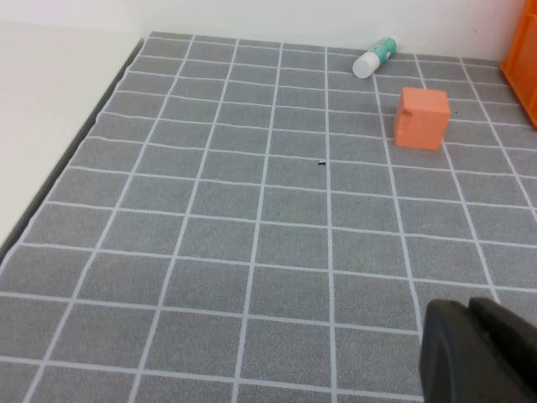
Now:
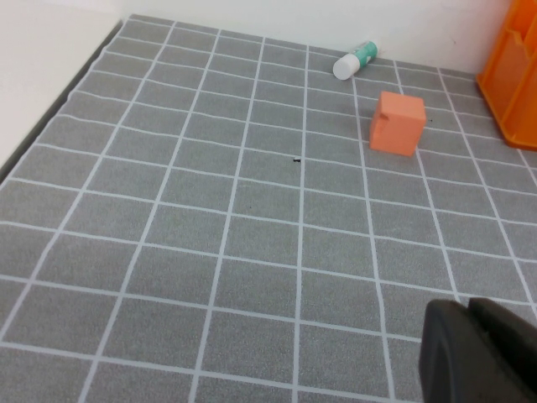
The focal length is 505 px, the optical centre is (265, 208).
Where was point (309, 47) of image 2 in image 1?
[327, 48]
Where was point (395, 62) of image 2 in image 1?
[416, 56]
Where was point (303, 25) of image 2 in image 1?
[319, 27]
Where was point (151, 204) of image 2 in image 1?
[181, 217]
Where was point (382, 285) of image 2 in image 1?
[415, 283]
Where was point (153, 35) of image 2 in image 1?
[173, 51]
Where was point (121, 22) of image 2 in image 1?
[142, 41]
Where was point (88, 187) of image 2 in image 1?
[121, 205]
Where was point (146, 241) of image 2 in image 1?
[179, 254]
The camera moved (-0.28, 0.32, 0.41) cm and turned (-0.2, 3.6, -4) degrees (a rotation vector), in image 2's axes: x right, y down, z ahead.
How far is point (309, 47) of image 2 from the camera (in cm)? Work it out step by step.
In image 1: (327, 48)
Lens distortion: small
With the camera's turn undone = (327, 48) rotated by (0.2, -3.6, 4) degrees = (306, 51)
Shift in y = 51 - 47 = 4 px, too small to triangulate
Estimated depth ≈ 54.3 cm
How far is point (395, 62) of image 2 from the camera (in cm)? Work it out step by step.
In image 1: (416, 56)
Lens distortion: small
With the camera's turn undone = (416, 56) rotated by (0.2, -3.6, 4) degrees = (392, 66)
Shift in y = 66 - 62 = 4 px, too small to triangulate
Estimated depth ≈ 54.0 cm
